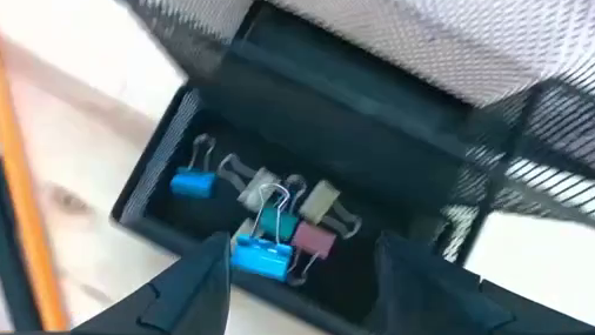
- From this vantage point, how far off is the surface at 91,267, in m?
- 0.155 meters.
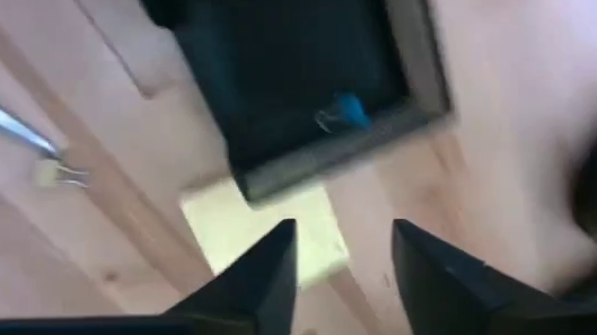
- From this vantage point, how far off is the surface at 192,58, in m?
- 0.183 meters.
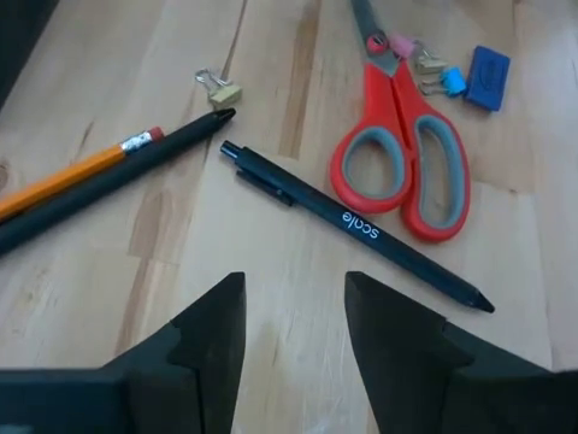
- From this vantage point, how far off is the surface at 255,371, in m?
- 0.151 meters.
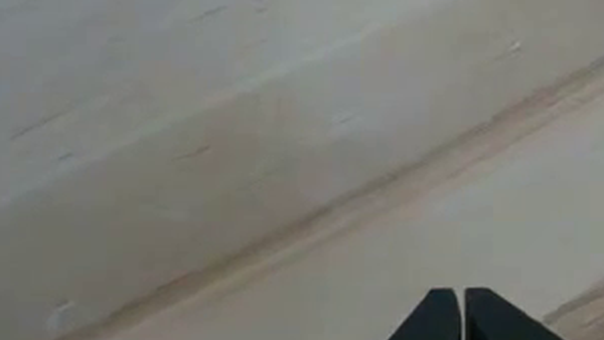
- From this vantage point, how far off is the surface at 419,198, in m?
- 0.156 meters.
